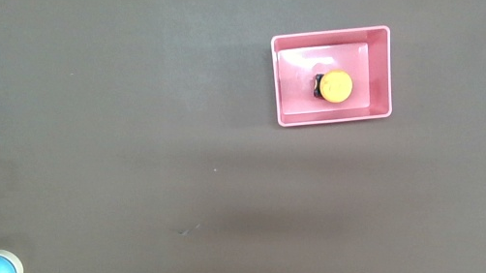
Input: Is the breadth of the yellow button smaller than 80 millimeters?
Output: Yes.
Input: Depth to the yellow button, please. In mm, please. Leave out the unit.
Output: 446
